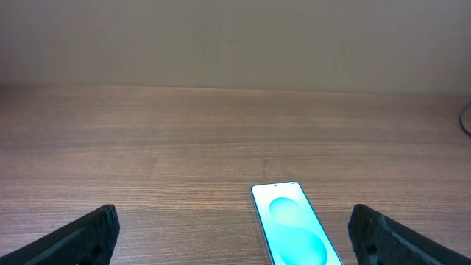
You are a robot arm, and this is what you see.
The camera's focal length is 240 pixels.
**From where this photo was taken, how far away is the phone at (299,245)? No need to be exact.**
approx. 10 inches

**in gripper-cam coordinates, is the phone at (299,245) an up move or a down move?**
down

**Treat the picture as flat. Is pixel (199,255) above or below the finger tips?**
below

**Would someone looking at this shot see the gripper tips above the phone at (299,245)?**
yes

